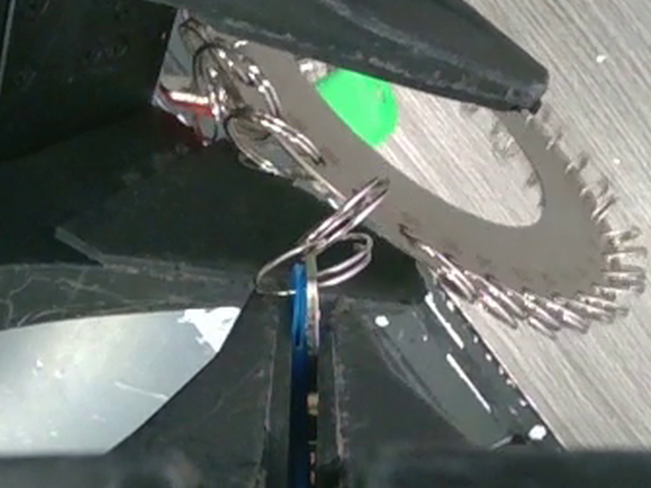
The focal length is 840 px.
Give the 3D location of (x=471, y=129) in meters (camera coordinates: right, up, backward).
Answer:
(0.072, 0.057, -0.413)

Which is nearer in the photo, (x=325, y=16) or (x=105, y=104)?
(x=325, y=16)

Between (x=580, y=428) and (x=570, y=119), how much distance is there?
16.5 centimetres

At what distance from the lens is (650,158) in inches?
15.69

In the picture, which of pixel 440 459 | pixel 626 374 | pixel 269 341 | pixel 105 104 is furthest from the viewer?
pixel 626 374

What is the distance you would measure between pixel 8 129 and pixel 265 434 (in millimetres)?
97

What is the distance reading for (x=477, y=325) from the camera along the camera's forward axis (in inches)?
17.51

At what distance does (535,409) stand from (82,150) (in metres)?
0.34

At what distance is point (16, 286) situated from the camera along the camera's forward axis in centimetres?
14.5

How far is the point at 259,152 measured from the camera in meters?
0.18

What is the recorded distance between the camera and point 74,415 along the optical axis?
0.52m

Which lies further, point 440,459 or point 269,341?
point 269,341

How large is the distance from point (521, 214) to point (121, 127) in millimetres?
278

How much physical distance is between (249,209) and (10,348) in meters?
0.39

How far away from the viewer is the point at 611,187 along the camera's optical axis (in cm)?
40.7

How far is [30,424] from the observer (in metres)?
0.53

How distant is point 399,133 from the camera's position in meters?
0.42

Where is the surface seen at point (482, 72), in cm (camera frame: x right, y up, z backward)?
(2.6, 2.8, -13.7)

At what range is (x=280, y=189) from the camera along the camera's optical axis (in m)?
0.18

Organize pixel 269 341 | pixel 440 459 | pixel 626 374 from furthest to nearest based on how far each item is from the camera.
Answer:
pixel 626 374 → pixel 269 341 → pixel 440 459

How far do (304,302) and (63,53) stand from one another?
0.07m

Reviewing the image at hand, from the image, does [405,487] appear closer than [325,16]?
Yes

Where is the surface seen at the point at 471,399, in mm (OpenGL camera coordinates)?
(79, -83, -458)
